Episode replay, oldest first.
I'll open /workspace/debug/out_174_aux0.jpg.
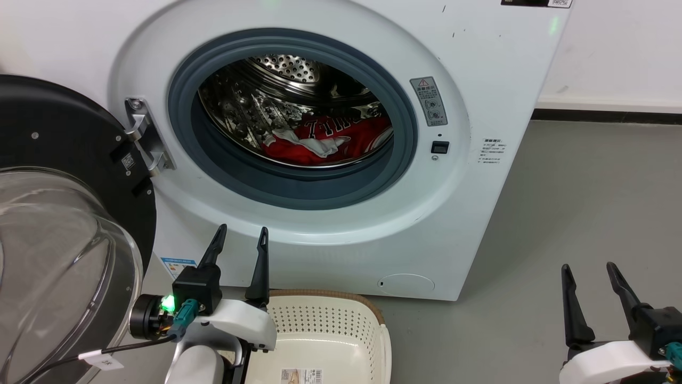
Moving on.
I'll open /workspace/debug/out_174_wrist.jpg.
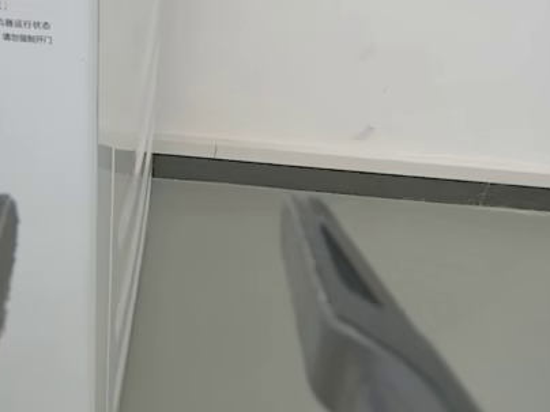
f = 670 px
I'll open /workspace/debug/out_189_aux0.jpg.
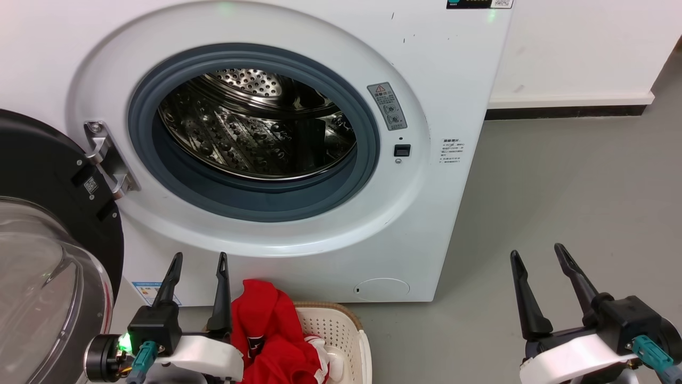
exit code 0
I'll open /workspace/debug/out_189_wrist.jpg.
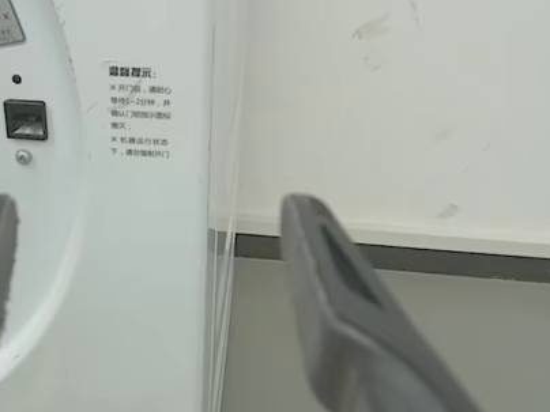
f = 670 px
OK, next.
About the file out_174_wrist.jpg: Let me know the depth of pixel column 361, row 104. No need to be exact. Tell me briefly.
973 mm.
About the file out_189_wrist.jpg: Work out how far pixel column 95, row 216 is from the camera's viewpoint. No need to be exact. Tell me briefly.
341 mm.
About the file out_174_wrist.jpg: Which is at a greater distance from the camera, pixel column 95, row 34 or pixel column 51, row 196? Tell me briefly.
The farther one is pixel column 51, row 196.
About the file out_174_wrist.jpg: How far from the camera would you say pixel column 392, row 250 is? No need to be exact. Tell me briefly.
Approximately 968 mm.
